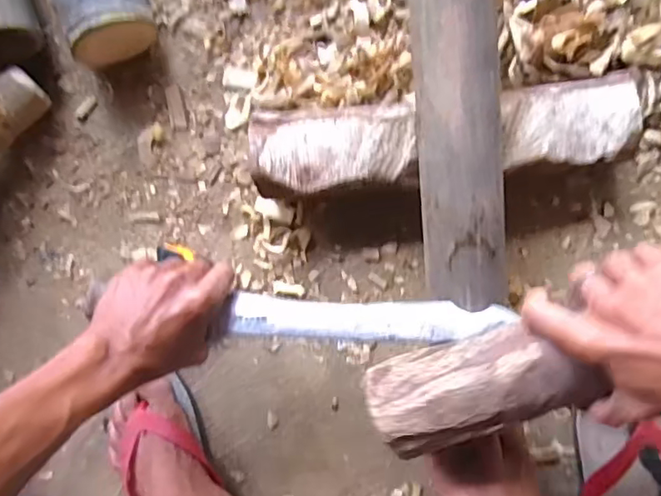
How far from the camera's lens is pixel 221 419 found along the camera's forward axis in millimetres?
547

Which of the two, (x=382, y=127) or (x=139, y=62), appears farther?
(x=139, y=62)

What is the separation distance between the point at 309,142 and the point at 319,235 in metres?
0.096

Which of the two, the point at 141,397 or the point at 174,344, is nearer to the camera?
the point at 174,344

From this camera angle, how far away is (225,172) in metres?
0.542

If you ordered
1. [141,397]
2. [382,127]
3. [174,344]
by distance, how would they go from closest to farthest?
[174,344], [382,127], [141,397]

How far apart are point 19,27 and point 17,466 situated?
389mm

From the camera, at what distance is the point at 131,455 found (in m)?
0.519

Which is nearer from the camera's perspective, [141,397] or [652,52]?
[652,52]

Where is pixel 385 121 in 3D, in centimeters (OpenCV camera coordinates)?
(4.3, -10.1, 46.2)

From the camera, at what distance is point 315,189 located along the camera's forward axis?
0.482 meters

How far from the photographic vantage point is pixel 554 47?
0.483 metres

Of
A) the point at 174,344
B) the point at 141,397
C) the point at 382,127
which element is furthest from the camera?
the point at 141,397

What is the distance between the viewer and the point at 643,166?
0.498m

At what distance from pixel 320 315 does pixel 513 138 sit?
204 mm

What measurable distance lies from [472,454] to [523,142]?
0.794ft

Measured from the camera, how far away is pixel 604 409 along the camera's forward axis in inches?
14.21

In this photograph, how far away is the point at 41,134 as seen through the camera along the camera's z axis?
56.0 cm

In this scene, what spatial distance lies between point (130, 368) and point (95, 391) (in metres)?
0.030

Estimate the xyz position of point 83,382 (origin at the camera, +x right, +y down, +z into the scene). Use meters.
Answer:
(-0.157, 0.085, 0.362)

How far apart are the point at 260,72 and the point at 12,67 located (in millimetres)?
227

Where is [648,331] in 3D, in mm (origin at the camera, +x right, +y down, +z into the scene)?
(173, 45, 320)

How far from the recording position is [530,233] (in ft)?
1.688
